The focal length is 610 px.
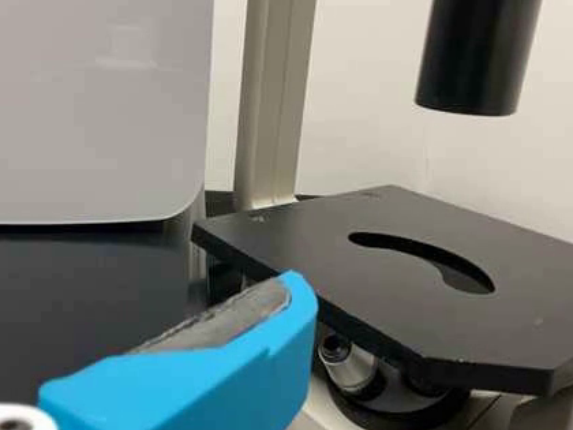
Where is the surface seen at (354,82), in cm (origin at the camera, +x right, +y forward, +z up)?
(9.2, 85.8, 18.2)

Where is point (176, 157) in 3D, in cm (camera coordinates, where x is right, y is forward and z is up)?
(-8.5, 47.1, 4.5)

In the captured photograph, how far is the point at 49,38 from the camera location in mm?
425

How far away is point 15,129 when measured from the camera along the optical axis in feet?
1.468

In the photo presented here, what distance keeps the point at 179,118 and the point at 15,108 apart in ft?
0.399

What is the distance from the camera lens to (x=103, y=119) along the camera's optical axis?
0.452 meters

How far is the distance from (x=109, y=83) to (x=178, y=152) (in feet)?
0.235

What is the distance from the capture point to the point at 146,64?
44.0cm

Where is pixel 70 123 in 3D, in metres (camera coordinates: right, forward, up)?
(-0.163, 0.451, 0.069)

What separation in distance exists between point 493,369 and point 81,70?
1.096 feet

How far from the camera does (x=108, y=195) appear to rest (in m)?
0.476

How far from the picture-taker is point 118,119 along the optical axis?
45.3cm

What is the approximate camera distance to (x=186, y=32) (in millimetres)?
434

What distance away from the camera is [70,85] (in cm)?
43.9

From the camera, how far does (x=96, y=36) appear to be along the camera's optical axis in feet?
1.405
